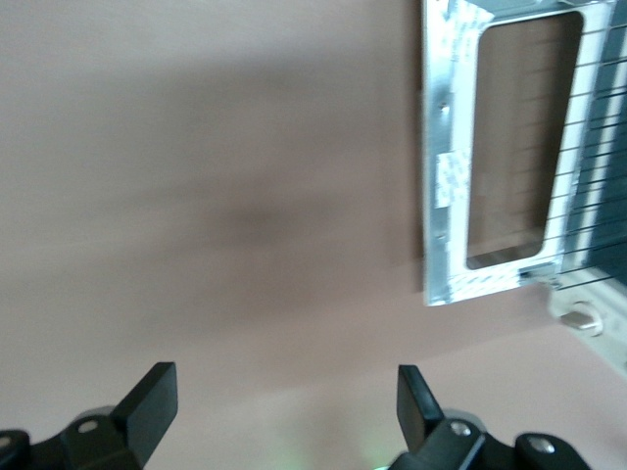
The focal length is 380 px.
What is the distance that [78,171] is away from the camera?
30.1 cm

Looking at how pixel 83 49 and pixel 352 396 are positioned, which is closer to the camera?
pixel 83 49

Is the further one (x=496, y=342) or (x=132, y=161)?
(x=496, y=342)

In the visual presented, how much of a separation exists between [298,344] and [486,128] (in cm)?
30.1

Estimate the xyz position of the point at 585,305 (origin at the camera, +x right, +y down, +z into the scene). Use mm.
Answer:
(280, 74, 392)

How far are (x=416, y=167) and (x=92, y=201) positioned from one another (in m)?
0.291

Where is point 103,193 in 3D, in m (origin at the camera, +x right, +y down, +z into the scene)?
(-0.179, -0.035, 0.313)

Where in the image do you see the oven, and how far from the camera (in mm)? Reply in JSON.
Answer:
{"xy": [583, 317], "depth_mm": 389}

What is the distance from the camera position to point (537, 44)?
0.333 meters

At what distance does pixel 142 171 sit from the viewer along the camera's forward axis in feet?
1.022

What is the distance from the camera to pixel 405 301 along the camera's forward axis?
0.437m

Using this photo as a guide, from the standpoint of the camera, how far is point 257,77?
0.298 metres

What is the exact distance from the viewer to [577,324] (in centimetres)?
38.7

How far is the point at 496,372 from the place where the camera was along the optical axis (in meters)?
0.533

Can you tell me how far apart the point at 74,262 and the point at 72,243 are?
20 mm

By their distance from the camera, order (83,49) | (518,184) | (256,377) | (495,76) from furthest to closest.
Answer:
(256,377) > (518,184) > (495,76) > (83,49)

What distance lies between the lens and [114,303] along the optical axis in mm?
360

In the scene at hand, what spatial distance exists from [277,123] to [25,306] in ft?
0.936
